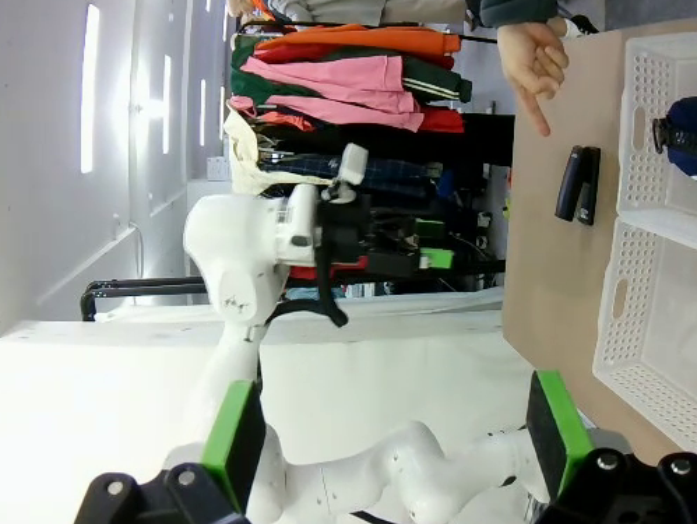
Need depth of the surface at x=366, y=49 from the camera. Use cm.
171.7 centimeters.
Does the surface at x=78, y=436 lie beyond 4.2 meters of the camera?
No.
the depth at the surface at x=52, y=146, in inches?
90.9 inches.
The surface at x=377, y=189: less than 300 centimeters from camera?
Yes.
